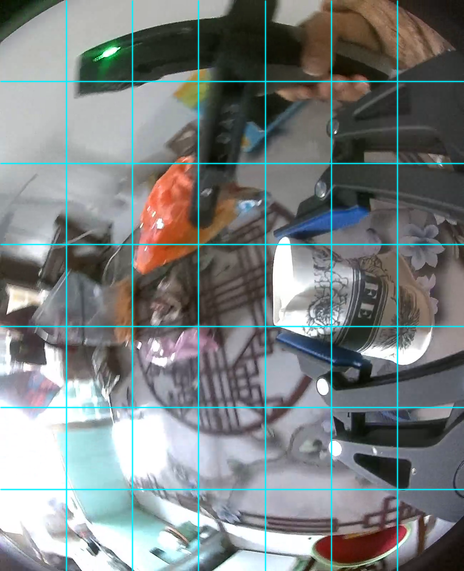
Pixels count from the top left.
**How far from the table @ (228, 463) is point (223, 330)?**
about 23.1 cm

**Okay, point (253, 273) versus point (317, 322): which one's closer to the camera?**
point (317, 322)

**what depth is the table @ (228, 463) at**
about 27.5 cm

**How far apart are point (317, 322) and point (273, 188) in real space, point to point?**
about 29.7 cm

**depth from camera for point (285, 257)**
about 10.6 cm

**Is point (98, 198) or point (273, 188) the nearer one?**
point (273, 188)

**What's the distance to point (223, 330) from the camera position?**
about 33.3 cm

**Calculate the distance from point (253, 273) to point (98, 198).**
about 54.5 cm

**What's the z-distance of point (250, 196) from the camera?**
about 15.7 cm

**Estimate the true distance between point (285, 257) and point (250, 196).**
about 7.5 cm

